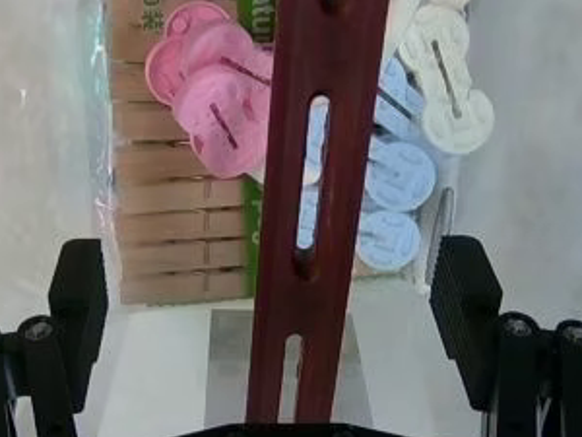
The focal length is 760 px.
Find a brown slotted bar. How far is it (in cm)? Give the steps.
Pixel: (330, 35)
Opposite edges: (276, 63), (376, 72)
Size in the image = √((376 - 276)² + (72 - 63)²) = 100 px
Actual size ≈ 1.8 cm
Depth = focal length × actual size / size in the image = 760 × 1.8 / 100 = 13.7 cm
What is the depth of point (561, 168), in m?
0.33
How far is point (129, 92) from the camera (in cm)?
29.5
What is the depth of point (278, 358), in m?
0.16
